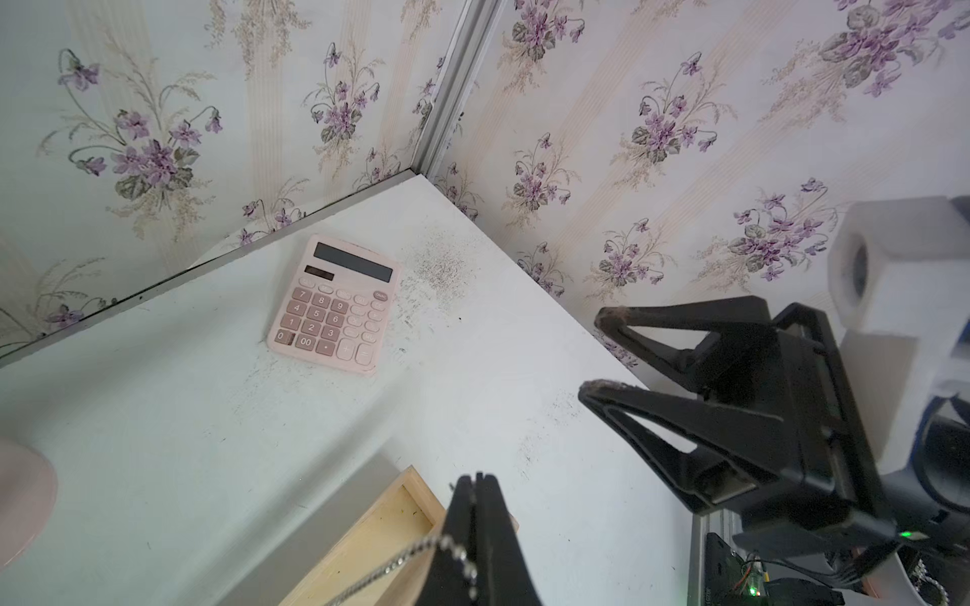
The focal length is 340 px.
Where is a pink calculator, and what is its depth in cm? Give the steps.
Location: (328, 326)
Opposite edges: (318, 363), (352, 244)
Apparent span = √((352 − 318)² + (363 − 244)²) = 124 px
Actual span ≈ 14.6 cm
Depth = focal length × actual span ÷ apparent span = 340 × 14.6 ÷ 124 = 40.0 cm
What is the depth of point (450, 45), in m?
0.532
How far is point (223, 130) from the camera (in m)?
0.335
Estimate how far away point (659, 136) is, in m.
0.499
